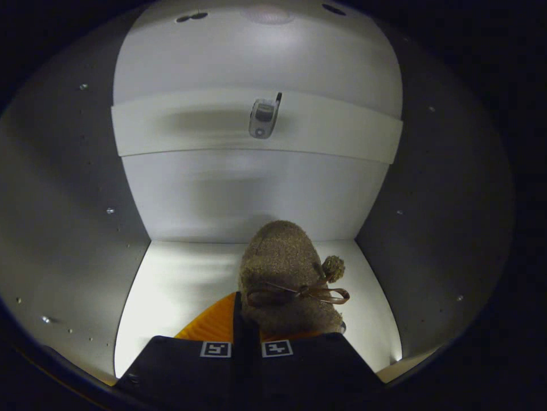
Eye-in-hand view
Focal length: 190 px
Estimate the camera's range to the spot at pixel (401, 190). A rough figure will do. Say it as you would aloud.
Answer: One hundred ninety-five millimetres
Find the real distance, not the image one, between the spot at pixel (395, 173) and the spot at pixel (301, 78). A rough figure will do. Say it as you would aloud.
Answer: One hundred seventy-one millimetres
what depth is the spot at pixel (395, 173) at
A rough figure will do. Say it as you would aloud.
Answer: Two hundred three millimetres
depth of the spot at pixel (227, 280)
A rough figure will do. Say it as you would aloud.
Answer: One hundred ninety-four millimetres
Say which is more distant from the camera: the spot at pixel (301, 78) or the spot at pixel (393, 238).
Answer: The spot at pixel (393, 238)
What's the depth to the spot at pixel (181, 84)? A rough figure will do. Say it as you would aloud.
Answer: One hundred twenty-three millimetres
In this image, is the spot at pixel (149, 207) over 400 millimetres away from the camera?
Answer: No
